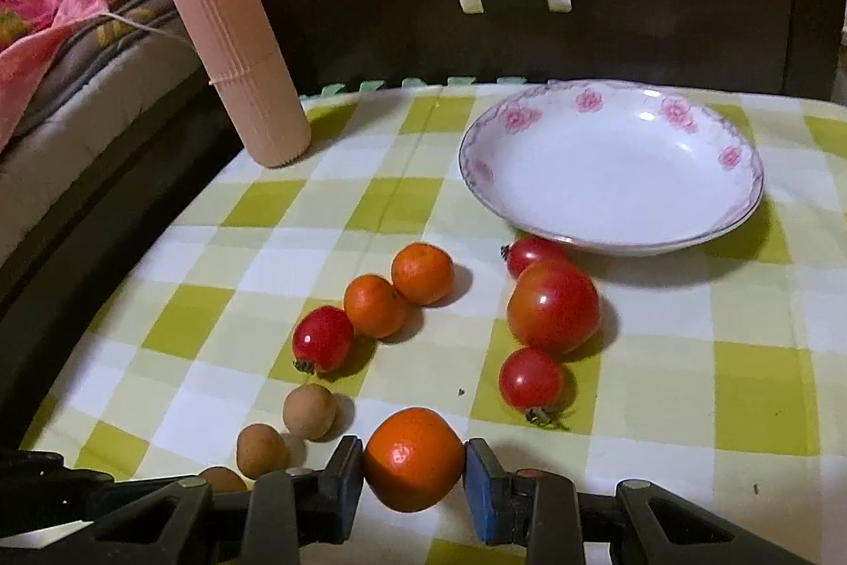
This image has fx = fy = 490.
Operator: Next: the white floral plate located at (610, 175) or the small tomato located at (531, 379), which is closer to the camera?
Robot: The small tomato.
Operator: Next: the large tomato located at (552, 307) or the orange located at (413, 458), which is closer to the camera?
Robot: The orange.
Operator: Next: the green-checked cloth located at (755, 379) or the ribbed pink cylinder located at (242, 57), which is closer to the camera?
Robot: The green-checked cloth.
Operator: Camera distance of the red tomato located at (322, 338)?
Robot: Roughly 23.6 cm.
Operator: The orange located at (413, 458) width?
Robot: About 3.0 cm.
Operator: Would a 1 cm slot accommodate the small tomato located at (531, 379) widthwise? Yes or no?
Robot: No.
